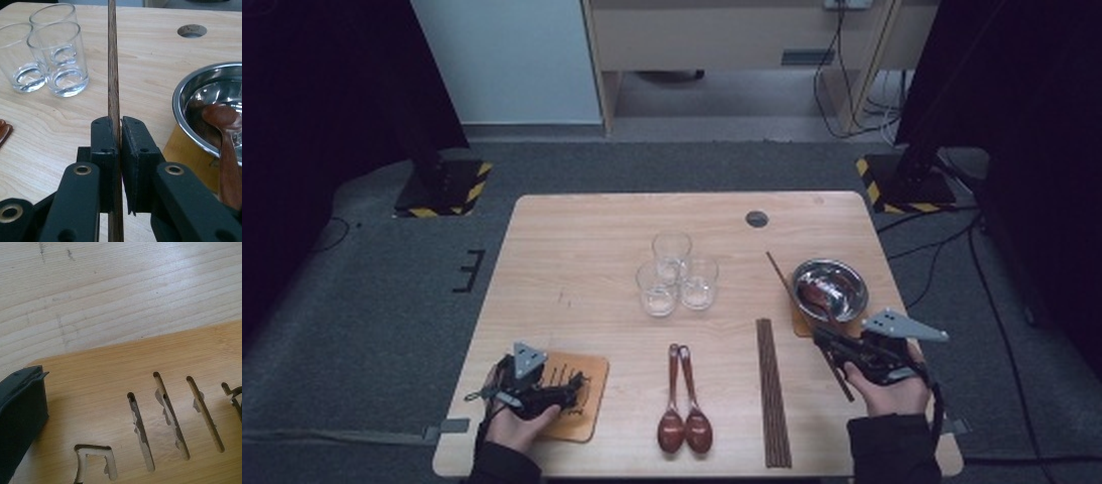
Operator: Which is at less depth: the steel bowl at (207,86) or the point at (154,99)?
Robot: steel bowl at (207,86)
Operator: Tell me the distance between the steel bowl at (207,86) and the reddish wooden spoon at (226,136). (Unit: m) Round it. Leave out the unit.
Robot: 0.08
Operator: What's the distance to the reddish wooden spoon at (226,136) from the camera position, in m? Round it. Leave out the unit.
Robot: 0.19
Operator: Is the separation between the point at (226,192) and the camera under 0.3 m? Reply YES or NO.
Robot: YES.
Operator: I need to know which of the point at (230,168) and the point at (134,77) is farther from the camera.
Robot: point at (134,77)
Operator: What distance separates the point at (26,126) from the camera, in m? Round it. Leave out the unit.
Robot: 0.29
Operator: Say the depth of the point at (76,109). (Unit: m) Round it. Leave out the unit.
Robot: 0.30
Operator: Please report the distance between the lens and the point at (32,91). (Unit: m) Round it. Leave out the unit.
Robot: 0.34
